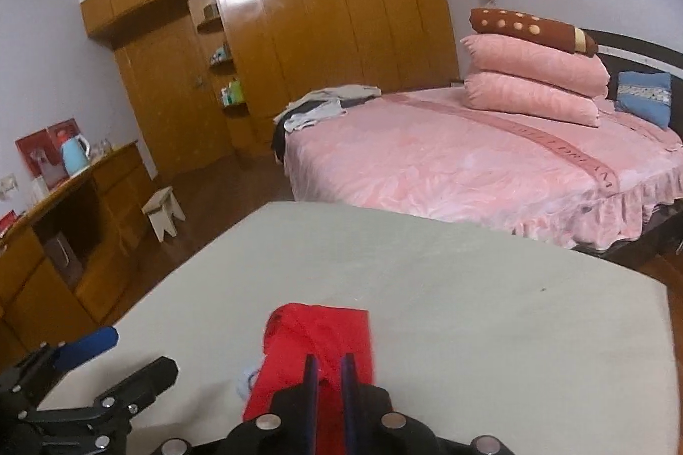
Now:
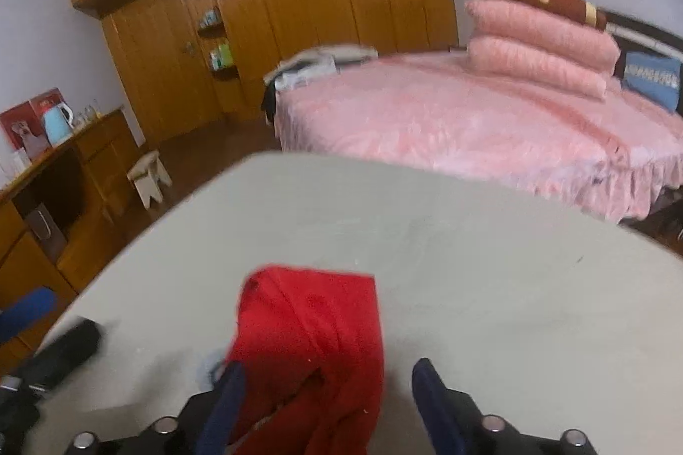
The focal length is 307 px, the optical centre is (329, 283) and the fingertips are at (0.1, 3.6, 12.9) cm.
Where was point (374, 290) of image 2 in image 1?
[367, 320]
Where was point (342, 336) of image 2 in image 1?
[346, 354]
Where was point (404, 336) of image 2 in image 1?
[395, 356]
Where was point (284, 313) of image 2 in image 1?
[303, 338]
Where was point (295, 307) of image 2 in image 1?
[308, 332]
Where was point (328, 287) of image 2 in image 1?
[333, 318]
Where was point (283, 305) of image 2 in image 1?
[303, 332]
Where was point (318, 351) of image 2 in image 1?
[328, 365]
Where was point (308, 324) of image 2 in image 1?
[321, 345]
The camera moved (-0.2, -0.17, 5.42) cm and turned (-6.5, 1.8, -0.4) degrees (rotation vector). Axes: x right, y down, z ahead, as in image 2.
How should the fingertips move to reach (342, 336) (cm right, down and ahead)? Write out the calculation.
In image 1: (346, 354)
Lens distortion: too large to triangulate
Depth ≈ 14.1 cm
Right of the camera = (x - centre x) · depth / focal length = (342 - 329) · 14.1 / 307 = 0.6 cm
Down from the camera = (y - centre y) · depth / focal length = (336 - 283) · 14.1 / 307 = 2.4 cm
From the fingertips = (right, down, depth) - fingertips = (0.6, 2.4, 14.1) - (0.1, 3.6, 12.9) = (0.5, -1.2, 1.2) cm
Is that point where the fingertips would close? maybe
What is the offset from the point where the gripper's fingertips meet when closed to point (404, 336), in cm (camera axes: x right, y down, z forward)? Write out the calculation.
In image 1: (395, 356)
Lens distortion: small
Without the rotation = (395, 356) rotated by (6.5, -1.8, 0.4) degrees = (383, 320)
Shift in x = 383 - 404 = -21 px
Pixels from centre = 383 - 329 = 54 px
Depth = (focal length · move right - pixels from centre · move ahead) / shift = (307 · (-0.2) - 54 · 5.42) / (-21) = (-61.4 - 292.68) / (-21) = -354.08 / (-21) = 16.9 cm
Right of the camera ≈ 4.3 cm
Down from the camera ≈ 3.0 cm
From the fingertips = (right, down, depth) - fingertips = (4.3, 3.0, 16.9) - (0.1, 3.6, 12.9) = (4.2, -0.6, 4.0) cm
Is that point where the fingertips would close? no
